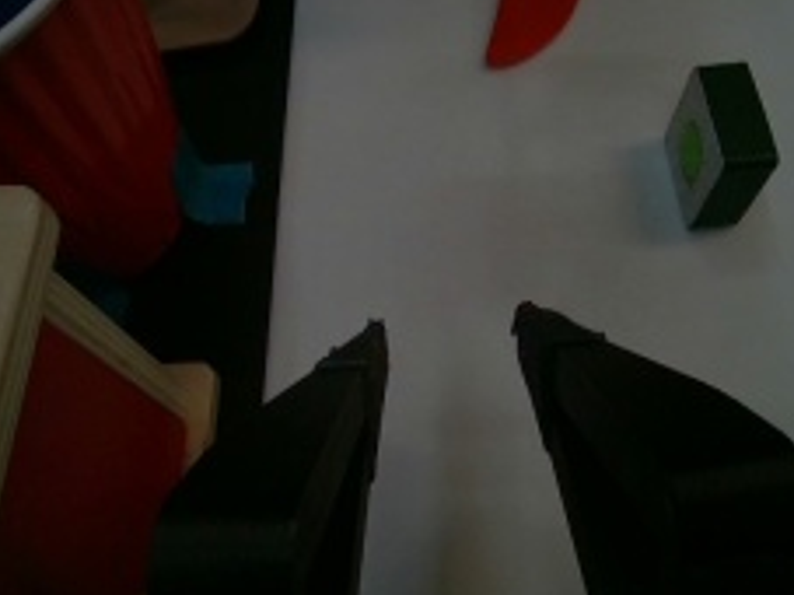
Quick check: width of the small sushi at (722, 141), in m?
Roughly 0.034 m.
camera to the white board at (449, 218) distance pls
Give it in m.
I'd estimate 0.213 m.
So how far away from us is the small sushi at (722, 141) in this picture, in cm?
It's about 17.9 cm away.
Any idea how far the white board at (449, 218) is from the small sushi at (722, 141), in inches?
Close to 3.9 in.
